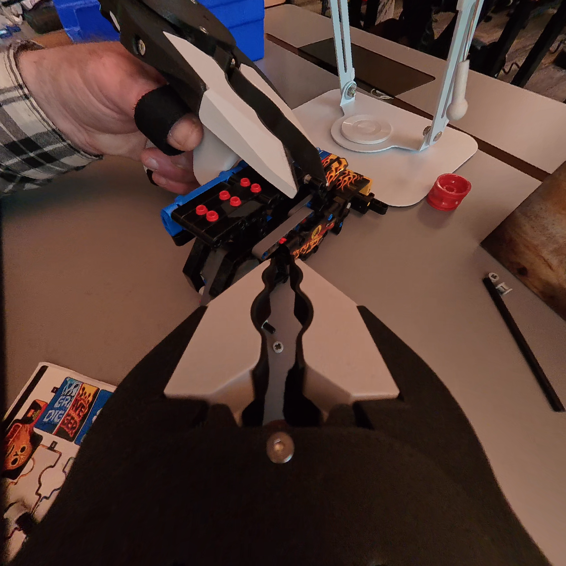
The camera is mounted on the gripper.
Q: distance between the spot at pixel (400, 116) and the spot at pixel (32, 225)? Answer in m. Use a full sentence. Taking depth into account, the spot at pixel (400, 116) and the spot at pixel (32, 225) are 0.455 meters apart.
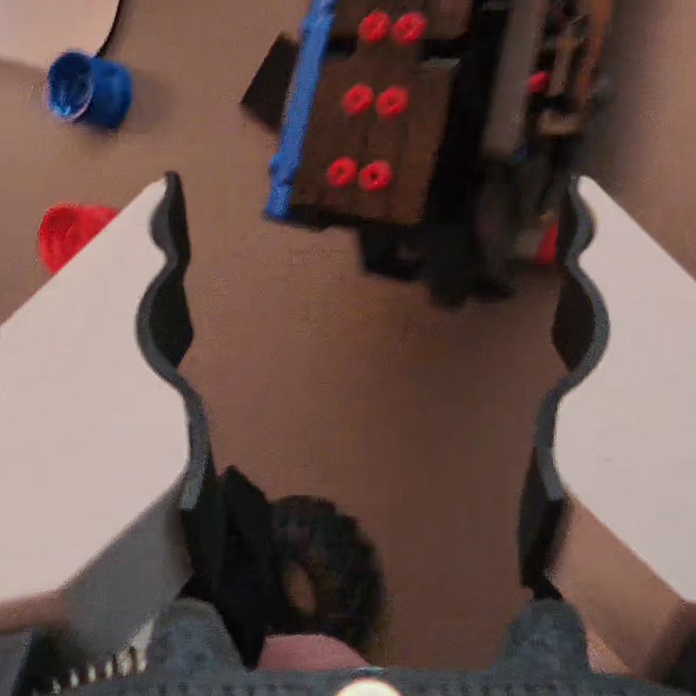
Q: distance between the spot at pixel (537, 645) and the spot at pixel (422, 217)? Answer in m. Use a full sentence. Taking depth into account, the spot at pixel (537, 645) and the spot at pixel (422, 217) are 0.092 meters apart.
